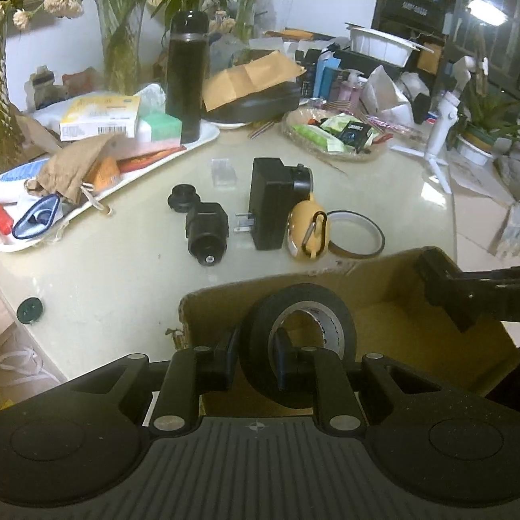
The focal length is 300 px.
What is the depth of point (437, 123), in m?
0.51
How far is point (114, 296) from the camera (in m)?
0.26
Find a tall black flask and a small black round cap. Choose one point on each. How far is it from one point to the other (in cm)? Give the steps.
Tall black flask: at (189, 27), depth ≈ 34.0 cm
Small black round cap: at (184, 197), depth ≈ 34.6 cm
Gap in the image plane ≈ 28.5 cm
Depth gap = 34.6 - 34.0 = 0.6 cm
Distance = √(gap in the image plane² + depth gap²) = √(28.5² + 0.6²) = 28.5 cm
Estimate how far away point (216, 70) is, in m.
0.65
